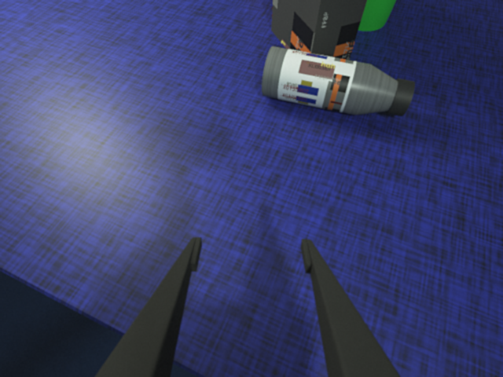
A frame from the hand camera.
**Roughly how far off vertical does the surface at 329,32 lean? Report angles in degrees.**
about 0 degrees

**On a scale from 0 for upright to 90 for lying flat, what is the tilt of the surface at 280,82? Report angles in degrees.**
about 19 degrees

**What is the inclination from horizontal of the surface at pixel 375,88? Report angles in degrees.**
about 45 degrees

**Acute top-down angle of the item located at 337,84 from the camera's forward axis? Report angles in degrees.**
about 73 degrees

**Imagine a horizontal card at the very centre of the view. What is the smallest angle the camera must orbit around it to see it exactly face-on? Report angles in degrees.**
about 32 degrees

